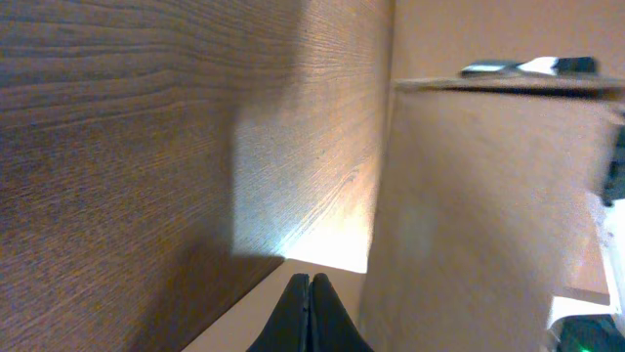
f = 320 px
What distance is the spot at (276, 123) from the camera at? I need it in cm. Digits only.
25.1
I'd like to know the distance between the spot at (194, 14) and the spot at (276, 123). I need it in cm. Digits only.
10.7
Measure the spot at (285, 138) to the spot at (271, 141), straight line. I need it in cm. Digits only.
2.4
